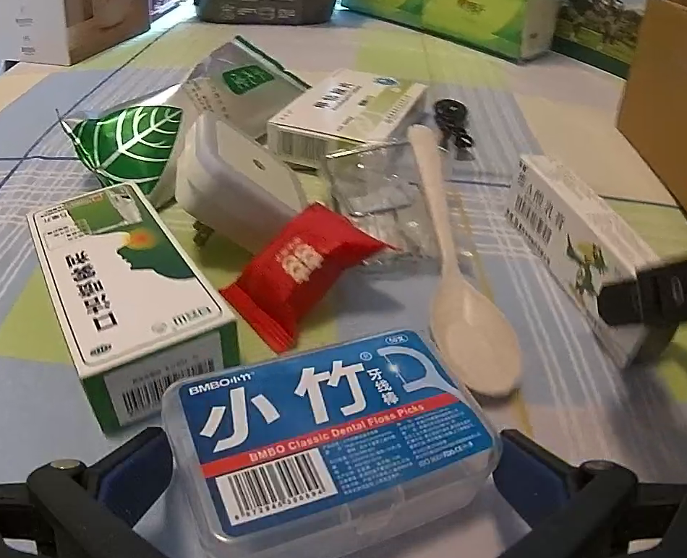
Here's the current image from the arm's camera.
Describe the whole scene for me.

A gripper is at the near edge of a table covered with a checked cloth, with a case of dental floss picks between its jaws. Behind the case are several small cartons, a spoon, a little wrapped packet, a pale plastic case and a shiny bag with a leaf design. More boxes stand around the far edges of the table.

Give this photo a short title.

Assorted Small Items on a Tabletop

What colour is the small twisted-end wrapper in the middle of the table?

The wrapper is red.

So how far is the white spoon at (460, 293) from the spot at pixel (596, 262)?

Straight line: 6.6 cm.

